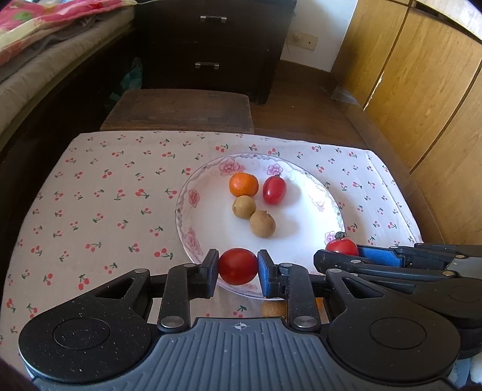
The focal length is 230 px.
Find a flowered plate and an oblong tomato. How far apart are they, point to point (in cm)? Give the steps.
Flowered plate: at (193, 198), depth ≈ 24.1 cm
Oblong tomato: at (274, 190), depth ≈ 26.1 cm
Gap across the image ≈ 9.1 cm
Depth gap = 26.1 − 24.1 = 2.0 cm
Distance = √(gap across the image² + depth gap²) = √(9.1² + 2.0²) = 9.3 cm
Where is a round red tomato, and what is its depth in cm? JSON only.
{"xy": [238, 266], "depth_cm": 13.5}
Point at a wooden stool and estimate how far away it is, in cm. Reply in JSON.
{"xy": [181, 110], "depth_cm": 37.9}
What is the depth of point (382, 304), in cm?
6.2
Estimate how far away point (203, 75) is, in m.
0.774
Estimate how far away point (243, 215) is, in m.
0.243
